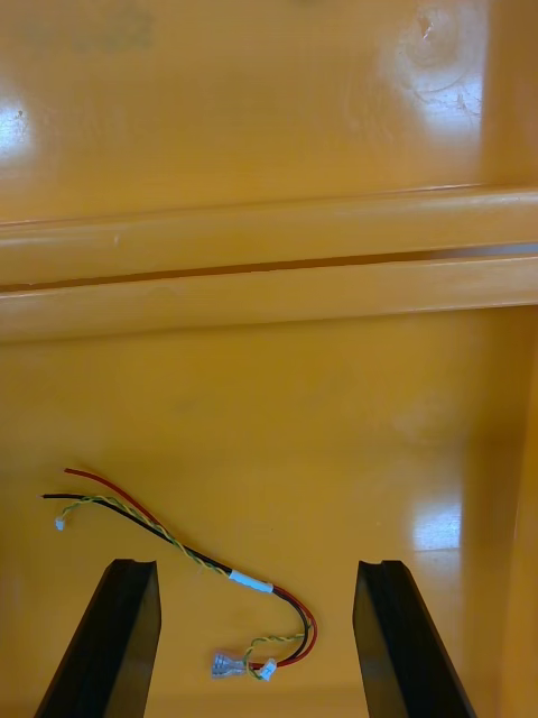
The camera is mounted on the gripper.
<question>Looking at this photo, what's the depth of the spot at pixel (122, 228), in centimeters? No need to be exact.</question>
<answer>12cm</answer>
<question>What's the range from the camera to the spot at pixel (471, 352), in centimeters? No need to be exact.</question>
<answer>20cm</answer>
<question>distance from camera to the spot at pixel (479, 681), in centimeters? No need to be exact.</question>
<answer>25cm</answer>
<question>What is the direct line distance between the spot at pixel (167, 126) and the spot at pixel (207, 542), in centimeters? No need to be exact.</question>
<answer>19cm</answer>
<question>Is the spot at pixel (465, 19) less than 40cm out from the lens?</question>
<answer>yep</answer>
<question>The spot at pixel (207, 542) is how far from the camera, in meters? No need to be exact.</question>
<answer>0.23m</answer>
